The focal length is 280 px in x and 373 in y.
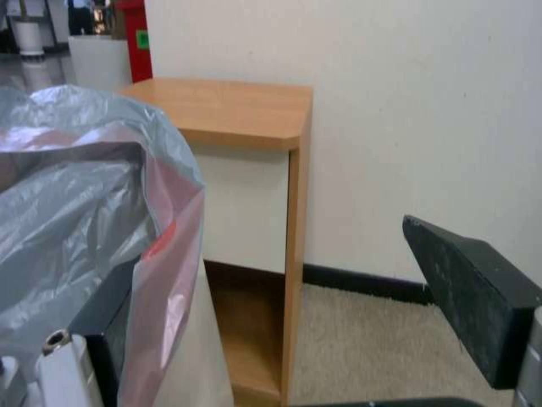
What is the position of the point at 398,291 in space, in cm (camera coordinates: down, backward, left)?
(20.5, -83.4, -38.1)

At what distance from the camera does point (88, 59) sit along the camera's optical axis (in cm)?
95.3

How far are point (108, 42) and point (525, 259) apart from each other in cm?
138.5

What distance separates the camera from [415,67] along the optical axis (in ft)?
2.07

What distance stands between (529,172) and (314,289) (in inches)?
23.29

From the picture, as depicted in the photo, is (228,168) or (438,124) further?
(438,124)

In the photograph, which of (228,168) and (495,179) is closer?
(228,168)

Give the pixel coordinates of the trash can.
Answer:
[194,345]

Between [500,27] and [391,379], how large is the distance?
2.067ft

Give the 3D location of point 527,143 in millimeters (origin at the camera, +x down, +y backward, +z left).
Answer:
(-105, -651, -604)

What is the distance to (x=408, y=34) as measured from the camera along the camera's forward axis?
0.61 m

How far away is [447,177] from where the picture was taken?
27.75 inches

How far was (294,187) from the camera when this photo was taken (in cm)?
38.9

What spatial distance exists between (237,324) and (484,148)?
2.234 ft

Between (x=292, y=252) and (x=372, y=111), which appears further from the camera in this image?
(x=372, y=111)

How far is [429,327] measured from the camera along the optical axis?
0.76 meters

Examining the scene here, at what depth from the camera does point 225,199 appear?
412mm

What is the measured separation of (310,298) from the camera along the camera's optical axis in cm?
82.1
